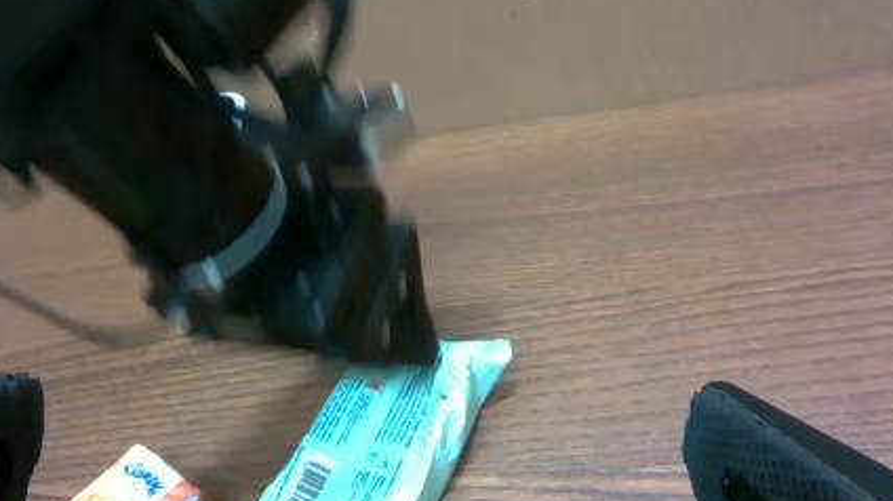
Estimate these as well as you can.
gap fingertips the pale green packet @ column 356, row 489 (inches): 8
